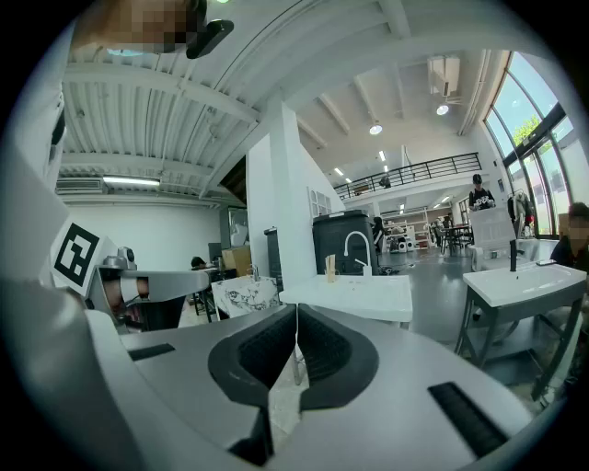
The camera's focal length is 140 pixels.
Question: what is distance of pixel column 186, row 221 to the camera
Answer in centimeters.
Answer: 342.1 cm

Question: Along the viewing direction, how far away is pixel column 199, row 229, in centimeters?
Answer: 367.5 cm

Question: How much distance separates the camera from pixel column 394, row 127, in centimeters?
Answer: 404.1 cm

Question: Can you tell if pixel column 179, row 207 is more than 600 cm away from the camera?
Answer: nope

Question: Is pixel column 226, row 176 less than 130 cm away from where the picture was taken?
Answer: nope

